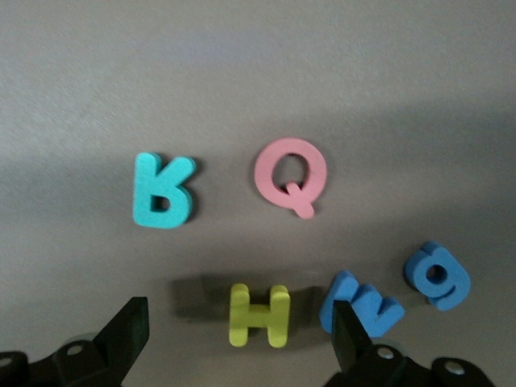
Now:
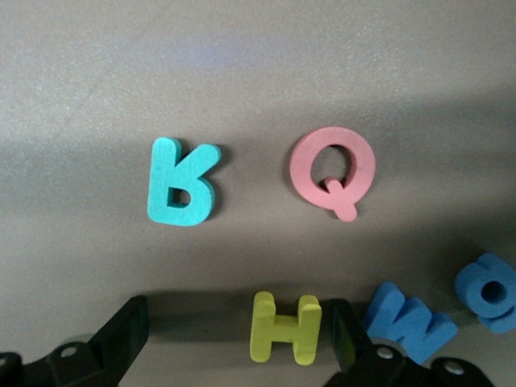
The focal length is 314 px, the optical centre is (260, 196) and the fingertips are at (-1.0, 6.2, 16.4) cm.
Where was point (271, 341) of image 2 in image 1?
[247, 327]
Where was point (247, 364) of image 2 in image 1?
[228, 349]
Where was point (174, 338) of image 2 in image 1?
[163, 329]
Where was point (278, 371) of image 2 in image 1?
[255, 353]
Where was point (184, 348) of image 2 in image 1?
[171, 338]
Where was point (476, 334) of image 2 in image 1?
[422, 312]
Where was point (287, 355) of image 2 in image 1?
[262, 338]
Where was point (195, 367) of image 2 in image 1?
[182, 354]
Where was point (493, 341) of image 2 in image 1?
[439, 317]
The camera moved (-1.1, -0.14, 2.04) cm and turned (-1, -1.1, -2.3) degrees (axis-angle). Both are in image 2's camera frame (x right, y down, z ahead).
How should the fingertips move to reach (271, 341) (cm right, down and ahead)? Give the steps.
Match in image 1: (247, 327)
Lens distortion: small
Corrected for the turn = (247, 327) rotated by (1, 1.1, 2.3) degrees = (248, 320)
Shift in x = 248 - 271 = -23 px
Pixels from centre = 248 - 260 = -12 px
Depth = (focal length * move right - pixels from centre * move ahead) / shift = (314 * (-1.1) - (-12) * 2.04) / (-23) = (-345.4 - (-24.48)) / (-23) = -320.92 / (-23) = 14.0 cm
Right of the camera = (x - centre x) * depth / focal length = (271 - 260) * 14.0 / 314 = 0.5 cm
Down from the camera = (y - centre y) * depth / focal length = (341 - 196) * 14.0 / 314 = 6.5 cm
Offset = (right, down, depth) - fingertips = (0.5, 6.5, 14.0) - (-1.0, 6.2, 16.4) = (1.5, 0.3, -2.4) cm
Is that point where the fingertips would close? maybe
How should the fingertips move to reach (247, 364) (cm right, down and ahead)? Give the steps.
Match in image 1: (228, 349)
Lens distortion: small
Corrected for the turn = (228, 349) rotated by (1, 1.1, 2.3) degrees = (228, 341)
Shift in y = 341 - 364 = -23 px
Pixels from centre = 341 - 196 = 145 px
Depth = (focal length * move down - pixels from centre * move ahead) / shift = (314 * (-0.14) - 145 * 2.04) / (-23) = (-43.96 - 295.8) / (-23) = -339.76 / (-23) = 14.8 cm
Right of the camera = (x - centre x) * depth / focal length = (247 - 260) * 14.8 / 314 = -0.6 cm
Down from the camera = (y - centre y) * depth / focal length = (364 - 196) * 14.8 / 314 = 7.9 cm
Offset = (right, down, depth) - fingertips = (-0.6, 7.9, 14.8) - (-1.0, 6.2, 16.4) = (0.4, 1.7, -1.6) cm
Is that point where the fingertips would close? maybe
